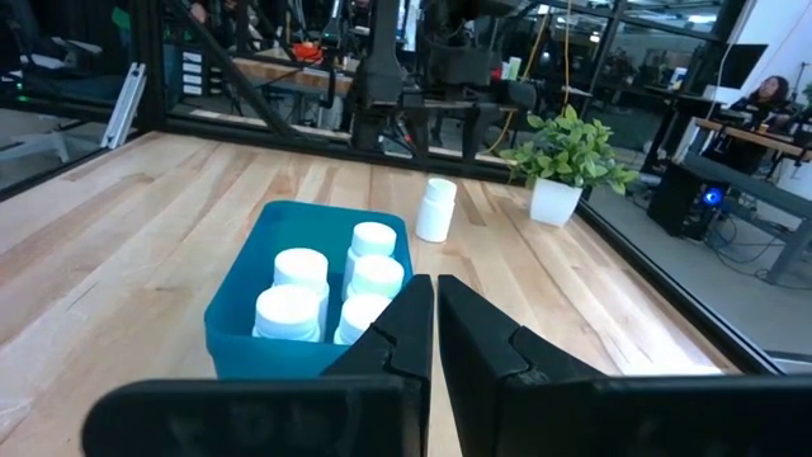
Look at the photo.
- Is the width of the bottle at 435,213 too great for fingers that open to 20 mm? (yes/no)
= Yes.
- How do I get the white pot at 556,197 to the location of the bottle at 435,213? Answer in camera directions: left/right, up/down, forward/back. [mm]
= 179 left, 27 down and 100 back
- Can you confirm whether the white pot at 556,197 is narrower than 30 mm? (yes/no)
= No.
